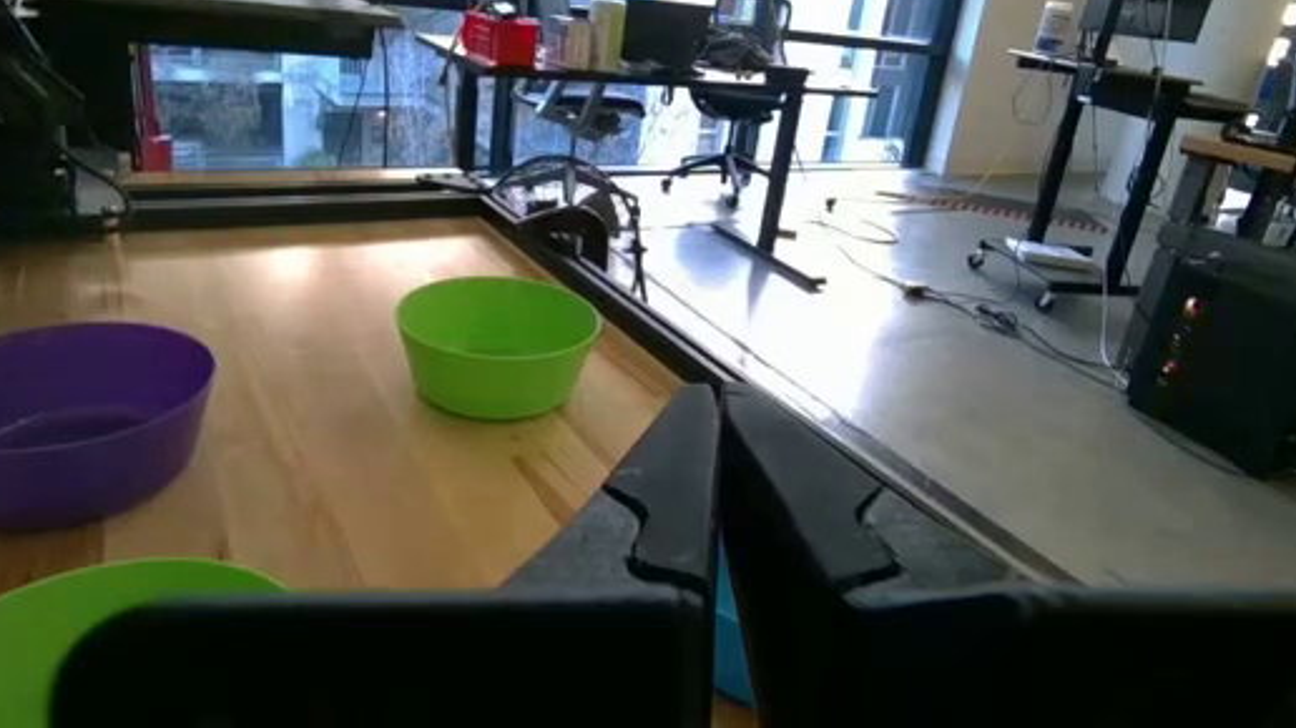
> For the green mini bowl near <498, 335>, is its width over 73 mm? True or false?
true
